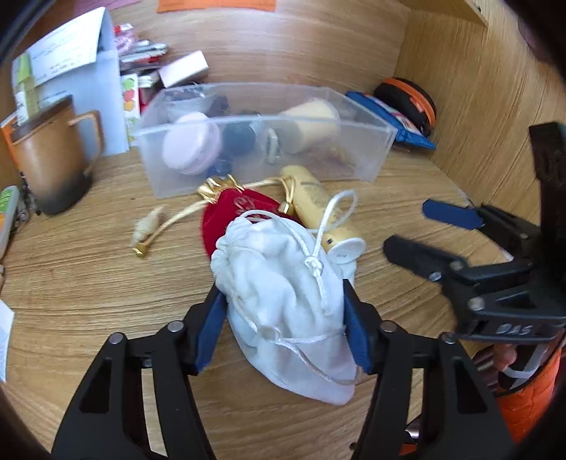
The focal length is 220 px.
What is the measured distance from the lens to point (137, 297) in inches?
4.68

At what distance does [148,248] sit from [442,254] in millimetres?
197

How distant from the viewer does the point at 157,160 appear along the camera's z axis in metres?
0.152

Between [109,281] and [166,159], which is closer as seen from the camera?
[109,281]

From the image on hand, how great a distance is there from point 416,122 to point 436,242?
0.267 metres

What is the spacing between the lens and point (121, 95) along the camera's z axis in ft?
0.598

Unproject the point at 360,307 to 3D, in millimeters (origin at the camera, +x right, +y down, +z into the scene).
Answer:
(35, 35, 88)

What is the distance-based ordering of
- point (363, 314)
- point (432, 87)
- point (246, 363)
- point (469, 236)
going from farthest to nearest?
point (432, 87) > point (469, 236) > point (246, 363) > point (363, 314)

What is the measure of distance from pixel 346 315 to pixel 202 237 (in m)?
0.109

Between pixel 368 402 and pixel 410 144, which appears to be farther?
pixel 410 144

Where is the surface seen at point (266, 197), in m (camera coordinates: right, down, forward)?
(-0.013, -0.025, 0.174)

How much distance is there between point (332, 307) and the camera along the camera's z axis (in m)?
0.092

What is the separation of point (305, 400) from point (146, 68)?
380 mm

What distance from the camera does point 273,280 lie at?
0.312 feet

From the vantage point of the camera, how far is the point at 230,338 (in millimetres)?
116

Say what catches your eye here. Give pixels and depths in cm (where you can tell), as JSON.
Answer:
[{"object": "white drawstring pouch", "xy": [283, 290], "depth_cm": 9.4}, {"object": "yellow lotion bottle", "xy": [318, 208], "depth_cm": 15.4}, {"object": "clear plastic bin", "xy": [371, 152]}, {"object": "red velvet pouch", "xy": [240, 208]}, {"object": "brown mug", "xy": [52, 159]}]

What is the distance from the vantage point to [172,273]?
137mm

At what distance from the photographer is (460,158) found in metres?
0.299
